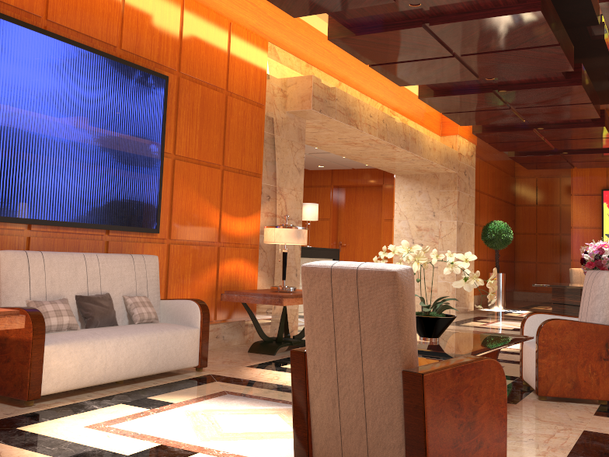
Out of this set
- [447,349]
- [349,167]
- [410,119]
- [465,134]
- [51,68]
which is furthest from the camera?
[349,167]

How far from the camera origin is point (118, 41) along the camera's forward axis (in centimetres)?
579

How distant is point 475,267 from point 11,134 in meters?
12.8

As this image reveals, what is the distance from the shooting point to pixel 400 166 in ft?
42.6

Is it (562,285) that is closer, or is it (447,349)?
(447,349)

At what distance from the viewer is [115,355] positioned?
4787 mm

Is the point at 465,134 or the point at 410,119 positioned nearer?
the point at 410,119

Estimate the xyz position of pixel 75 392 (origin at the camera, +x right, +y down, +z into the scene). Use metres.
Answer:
(-1.55, 1.11, 4.69)

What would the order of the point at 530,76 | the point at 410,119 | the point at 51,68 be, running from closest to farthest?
1. the point at 51,68
2. the point at 530,76
3. the point at 410,119

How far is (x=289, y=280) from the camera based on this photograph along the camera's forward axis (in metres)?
8.51

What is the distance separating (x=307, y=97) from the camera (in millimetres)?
8241

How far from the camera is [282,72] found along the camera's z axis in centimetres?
827

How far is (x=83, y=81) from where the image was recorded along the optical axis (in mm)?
5363

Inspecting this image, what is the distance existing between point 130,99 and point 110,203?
921mm

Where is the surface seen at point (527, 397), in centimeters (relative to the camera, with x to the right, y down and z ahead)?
(166, 126, 527)

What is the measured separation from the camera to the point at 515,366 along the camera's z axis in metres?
6.84

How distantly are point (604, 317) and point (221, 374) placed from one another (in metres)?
2.97

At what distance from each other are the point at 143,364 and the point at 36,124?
192 cm

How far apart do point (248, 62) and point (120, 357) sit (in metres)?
3.92

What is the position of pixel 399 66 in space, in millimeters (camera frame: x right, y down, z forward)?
(1137, -1934, 8150)

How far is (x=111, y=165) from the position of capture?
18.6 ft

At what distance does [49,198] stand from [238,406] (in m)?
2.10
